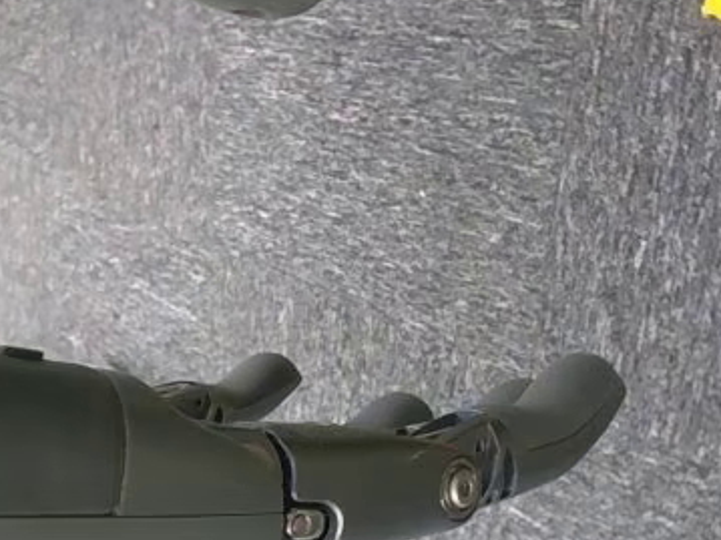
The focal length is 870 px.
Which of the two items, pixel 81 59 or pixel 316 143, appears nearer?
pixel 316 143

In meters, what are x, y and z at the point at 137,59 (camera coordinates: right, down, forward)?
(-0.350, -0.332, 1.380)

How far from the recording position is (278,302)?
121.0cm

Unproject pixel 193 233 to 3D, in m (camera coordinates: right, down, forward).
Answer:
(-0.255, -0.055, 1.337)

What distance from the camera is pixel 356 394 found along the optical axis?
111.7 cm

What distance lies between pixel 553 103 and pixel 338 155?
317mm

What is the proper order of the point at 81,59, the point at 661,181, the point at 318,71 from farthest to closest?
1. the point at 81,59
2. the point at 318,71
3. the point at 661,181

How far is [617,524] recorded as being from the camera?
2.825 feet

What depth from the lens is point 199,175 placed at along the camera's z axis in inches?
51.18

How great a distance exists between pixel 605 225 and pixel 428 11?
0.307 meters

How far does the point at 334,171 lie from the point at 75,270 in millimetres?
776

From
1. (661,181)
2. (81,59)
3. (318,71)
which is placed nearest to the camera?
(661,181)

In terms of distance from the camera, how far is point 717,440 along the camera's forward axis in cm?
77.2

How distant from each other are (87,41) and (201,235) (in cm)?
43.1

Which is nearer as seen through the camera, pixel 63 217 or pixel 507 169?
pixel 507 169

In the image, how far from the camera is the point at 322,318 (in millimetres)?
1144

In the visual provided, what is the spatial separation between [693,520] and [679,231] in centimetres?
27.4

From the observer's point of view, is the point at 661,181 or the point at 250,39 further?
the point at 250,39

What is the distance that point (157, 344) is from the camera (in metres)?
1.474

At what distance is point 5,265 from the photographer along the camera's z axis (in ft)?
6.254

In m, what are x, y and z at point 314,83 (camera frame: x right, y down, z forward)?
(-0.057, -0.231, 1.085)

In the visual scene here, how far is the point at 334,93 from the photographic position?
106.3cm

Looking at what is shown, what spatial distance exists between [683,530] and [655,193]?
32.3 centimetres
